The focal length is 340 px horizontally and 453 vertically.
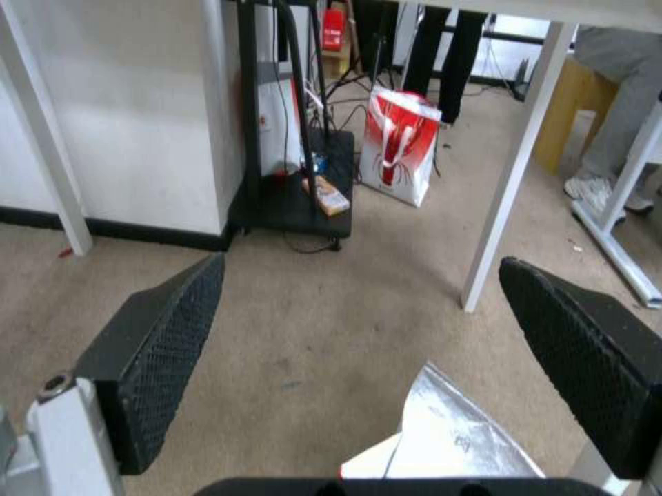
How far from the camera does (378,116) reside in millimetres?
1308

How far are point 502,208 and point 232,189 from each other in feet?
2.718

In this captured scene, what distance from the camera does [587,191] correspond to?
1455mm

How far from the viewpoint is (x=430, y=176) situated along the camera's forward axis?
156.8cm

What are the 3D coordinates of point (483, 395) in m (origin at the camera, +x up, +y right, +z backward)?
(-0.270, 0.374, -0.824)

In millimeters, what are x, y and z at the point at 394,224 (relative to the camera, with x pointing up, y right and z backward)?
(73, 234, -1278)

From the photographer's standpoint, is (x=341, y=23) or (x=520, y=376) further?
(x=341, y=23)

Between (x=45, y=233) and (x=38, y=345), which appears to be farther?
(x=45, y=233)

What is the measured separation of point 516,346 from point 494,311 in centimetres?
11.1

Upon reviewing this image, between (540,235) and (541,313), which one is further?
(540,235)

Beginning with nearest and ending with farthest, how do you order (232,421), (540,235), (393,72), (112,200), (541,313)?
(541,313) < (232,421) < (112,200) < (540,235) < (393,72)

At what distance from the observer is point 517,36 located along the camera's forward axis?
2320 mm

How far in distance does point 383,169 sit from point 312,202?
0.378 metres

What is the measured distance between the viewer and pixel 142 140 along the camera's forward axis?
3.056 feet

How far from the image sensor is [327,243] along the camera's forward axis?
117.0 centimetres

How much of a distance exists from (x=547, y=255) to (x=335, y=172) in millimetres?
840

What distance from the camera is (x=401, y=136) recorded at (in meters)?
1.275

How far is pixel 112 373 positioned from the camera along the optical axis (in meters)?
0.064

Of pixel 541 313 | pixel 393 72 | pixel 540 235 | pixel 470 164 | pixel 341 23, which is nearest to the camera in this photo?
pixel 541 313

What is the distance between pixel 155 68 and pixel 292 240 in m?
0.551

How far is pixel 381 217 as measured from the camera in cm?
130.4

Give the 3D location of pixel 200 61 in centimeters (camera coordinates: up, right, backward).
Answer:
(35.4, -33.2, -82.6)

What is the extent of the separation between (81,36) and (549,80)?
3.569 feet
